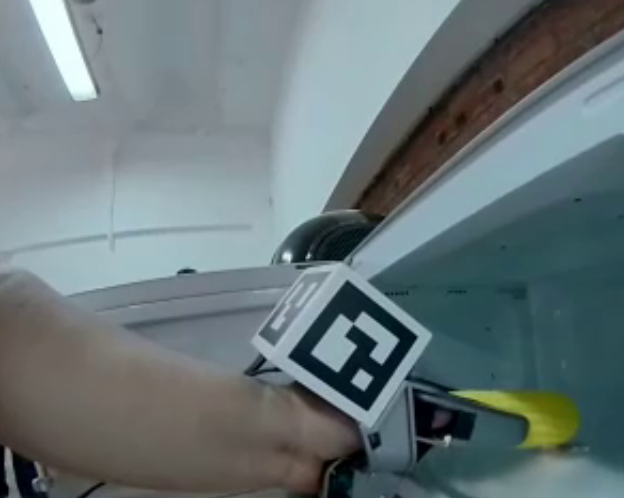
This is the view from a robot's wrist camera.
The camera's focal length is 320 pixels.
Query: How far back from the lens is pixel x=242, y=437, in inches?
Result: 6.5 inches.
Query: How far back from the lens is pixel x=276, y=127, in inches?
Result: 105.4 inches.
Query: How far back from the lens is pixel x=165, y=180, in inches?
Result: 114.0 inches.
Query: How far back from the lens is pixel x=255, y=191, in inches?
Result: 117.1 inches.
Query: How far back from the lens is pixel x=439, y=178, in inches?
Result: 6.7 inches.
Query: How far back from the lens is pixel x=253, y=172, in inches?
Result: 119.4 inches.
